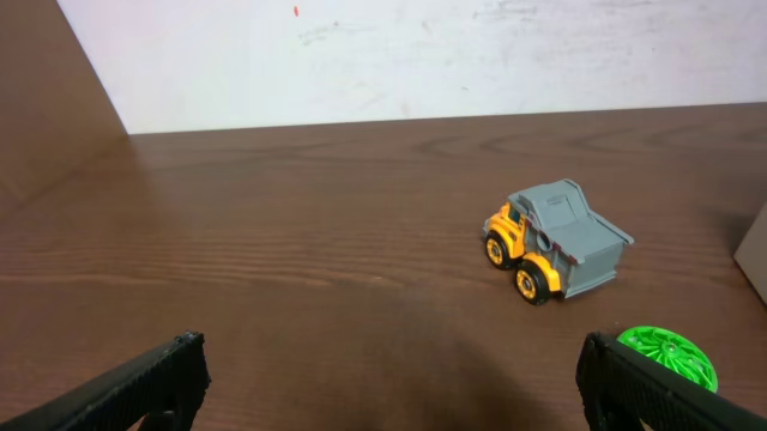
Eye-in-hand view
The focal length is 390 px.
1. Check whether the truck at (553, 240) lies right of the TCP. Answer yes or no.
Yes
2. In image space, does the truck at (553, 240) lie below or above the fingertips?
Above
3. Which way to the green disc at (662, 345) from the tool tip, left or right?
right
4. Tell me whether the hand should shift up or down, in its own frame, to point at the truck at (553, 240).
down
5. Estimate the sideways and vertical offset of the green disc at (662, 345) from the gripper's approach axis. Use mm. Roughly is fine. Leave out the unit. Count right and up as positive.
168, -101
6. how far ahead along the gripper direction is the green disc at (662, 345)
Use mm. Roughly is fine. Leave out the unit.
105
